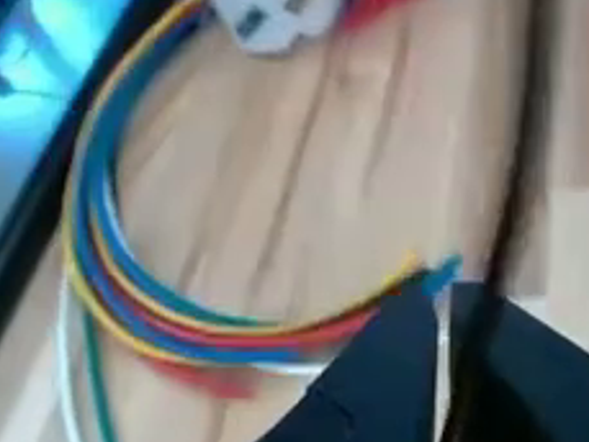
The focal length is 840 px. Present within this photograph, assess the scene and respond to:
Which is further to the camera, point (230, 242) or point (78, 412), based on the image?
point (230, 242)

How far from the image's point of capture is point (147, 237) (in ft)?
1.431

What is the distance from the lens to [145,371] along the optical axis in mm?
376

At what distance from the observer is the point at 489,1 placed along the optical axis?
0.446m

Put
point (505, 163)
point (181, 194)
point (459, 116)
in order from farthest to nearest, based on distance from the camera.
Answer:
point (181, 194)
point (459, 116)
point (505, 163)

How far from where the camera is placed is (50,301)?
43.6 cm

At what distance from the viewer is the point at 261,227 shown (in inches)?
15.94

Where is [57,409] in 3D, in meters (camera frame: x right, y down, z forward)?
(-0.106, 0.085, 0.385)

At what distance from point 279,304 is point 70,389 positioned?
10.4 centimetres

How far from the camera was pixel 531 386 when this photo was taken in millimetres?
74

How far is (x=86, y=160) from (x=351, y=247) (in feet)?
0.589

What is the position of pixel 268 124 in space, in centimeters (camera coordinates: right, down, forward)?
(-1.3, -5.3, 45.6)

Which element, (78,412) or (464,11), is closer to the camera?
(78,412)

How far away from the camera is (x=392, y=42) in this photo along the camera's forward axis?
45.8cm

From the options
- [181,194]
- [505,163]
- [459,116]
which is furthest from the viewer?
[181,194]

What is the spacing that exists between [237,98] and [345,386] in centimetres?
42.0

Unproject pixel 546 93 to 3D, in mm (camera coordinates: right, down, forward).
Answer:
(119, -60, 382)

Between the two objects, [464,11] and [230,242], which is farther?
[464,11]

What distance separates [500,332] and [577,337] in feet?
0.741

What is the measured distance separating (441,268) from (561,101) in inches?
4.32

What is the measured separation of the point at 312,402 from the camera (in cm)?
7.3

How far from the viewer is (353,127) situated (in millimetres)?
425

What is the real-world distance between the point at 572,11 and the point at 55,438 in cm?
31.9
